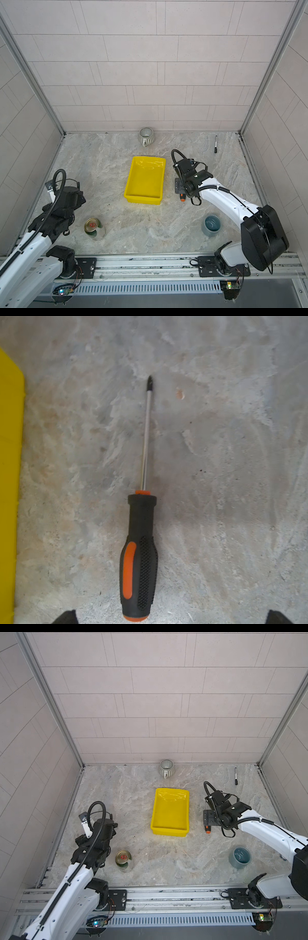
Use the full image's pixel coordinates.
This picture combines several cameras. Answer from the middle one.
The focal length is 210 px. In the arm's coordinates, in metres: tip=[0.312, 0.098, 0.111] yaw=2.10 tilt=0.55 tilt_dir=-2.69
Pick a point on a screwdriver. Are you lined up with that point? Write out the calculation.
Screwdriver: at (139, 549)
Spot straight below the gripper: (171, 564)
Gap right in the picture ≈ -0.026 m
Gap up in the picture ≈ 0.017 m
Picture right, in the arm's axes = (cos(yaw), sin(yaw)) = (cos(2.10), sin(2.10)) = (-0.505, 0.863)
Picture up, in the arm's axes = (-sin(yaw), cos(yaw)) = (-0.863, -0.505)
Move = gap right × picture right + gap up × picture up = -0.026 × (-0.505, 0.863) + 0.017 × (-0.863, -0.505) = (-0.002, -0.031) m
Goal = tip + move = (0.312, 0.098) + (-0.002, -0.031) = (0.310, 0.067) m
Distance to move = √((-0.002)² + (-0.031)²) = 0.031 m
Lined up (within 0.02 m)? 0.031 ≥ 0.02, so no
